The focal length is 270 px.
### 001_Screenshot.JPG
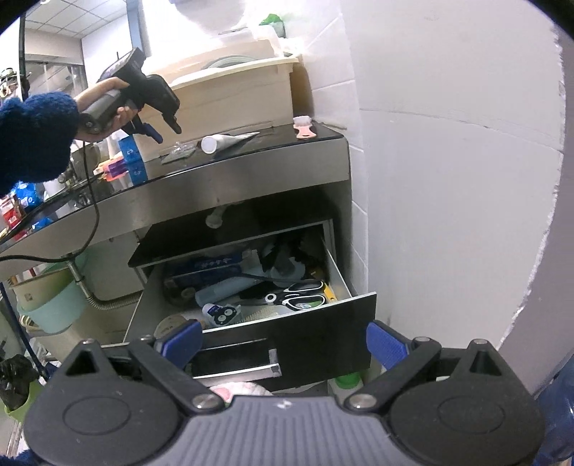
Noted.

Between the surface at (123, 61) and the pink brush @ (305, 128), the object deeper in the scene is the pink brush @ (305, 128).
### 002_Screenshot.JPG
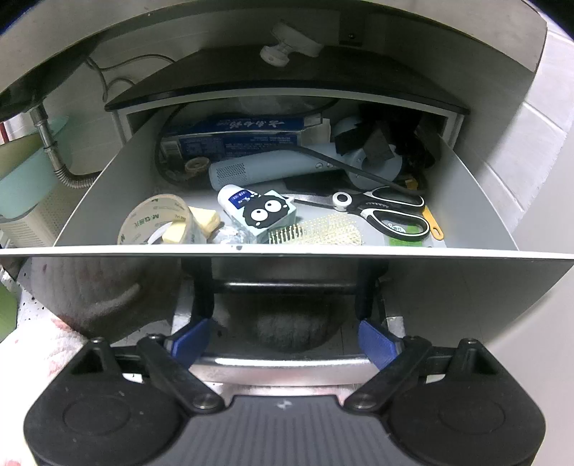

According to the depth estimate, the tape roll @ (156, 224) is 24.5 centimetres from the camera.
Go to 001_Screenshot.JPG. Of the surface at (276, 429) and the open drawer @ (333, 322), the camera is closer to the surface at (276, 429).
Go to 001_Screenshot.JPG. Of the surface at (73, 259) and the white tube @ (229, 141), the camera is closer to the white tube @ (229, 141).
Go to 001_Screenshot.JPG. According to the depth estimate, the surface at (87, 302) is 71.9 centimetres from the camera.
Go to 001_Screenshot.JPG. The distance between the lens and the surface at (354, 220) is 43.6 centimetres.
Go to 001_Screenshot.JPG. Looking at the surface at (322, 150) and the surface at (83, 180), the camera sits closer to the surface at (322, 150).
